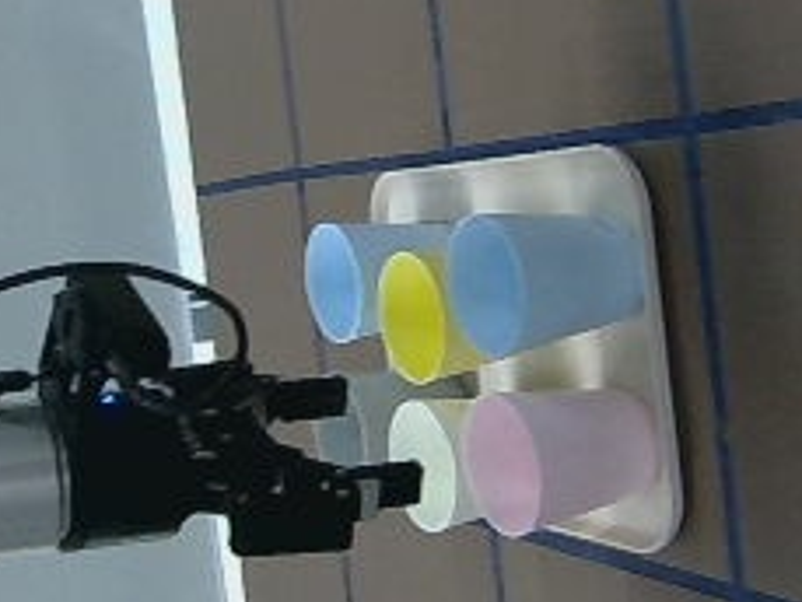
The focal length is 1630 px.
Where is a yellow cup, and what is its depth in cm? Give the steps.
Pixel: (425, 344)
Endpoints: (400, 252), (441, 375)
Size in pixels = √((441 − 400)² + (375 − 252)²) = 130 px
Actual size ≈ 7.5 cm
Depth = focal length × actual size ÷ size in pixels = 1630 × 7.5 ÷ 130 = 94.0 cm
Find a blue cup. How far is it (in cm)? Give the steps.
Pixel: (534, 281)
Endpoints: (450, 285), (642, 285)
Size in pixels = 642 − 450 = 192 px
Actual size ≈ 10.0 cm
Depth = focal length × actual size ÷ size in pixels = 1630 × 10.0 ÷ 192 = 84.9 cm
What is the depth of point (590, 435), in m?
0.86
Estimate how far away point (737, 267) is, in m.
0.79
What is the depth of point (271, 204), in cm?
132.3
